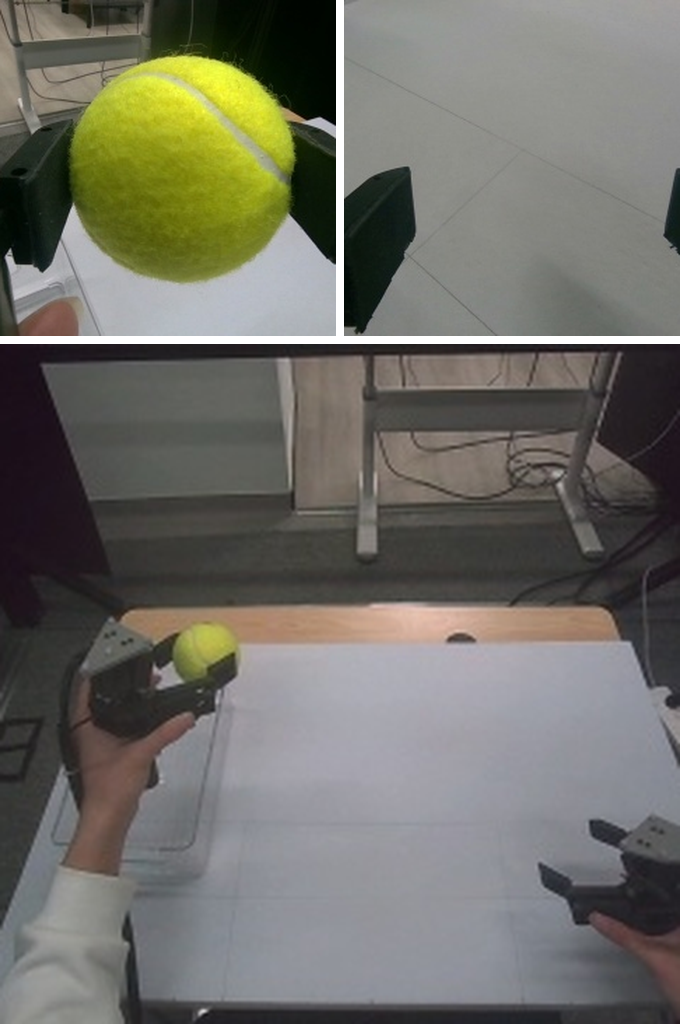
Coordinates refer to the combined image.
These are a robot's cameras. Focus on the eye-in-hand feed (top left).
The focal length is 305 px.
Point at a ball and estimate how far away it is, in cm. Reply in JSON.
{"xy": [181, 164], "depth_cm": 7.8}
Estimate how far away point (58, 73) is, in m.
2.34
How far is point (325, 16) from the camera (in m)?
1.15
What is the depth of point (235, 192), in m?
0.08
